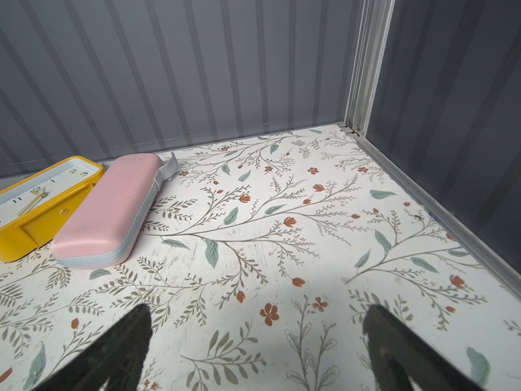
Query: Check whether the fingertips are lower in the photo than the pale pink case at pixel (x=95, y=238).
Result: yes
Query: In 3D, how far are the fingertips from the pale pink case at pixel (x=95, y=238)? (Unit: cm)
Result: 21.3
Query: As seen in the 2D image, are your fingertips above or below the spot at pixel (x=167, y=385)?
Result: above
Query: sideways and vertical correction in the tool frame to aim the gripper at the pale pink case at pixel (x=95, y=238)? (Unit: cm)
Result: left 17.0; down 5.2
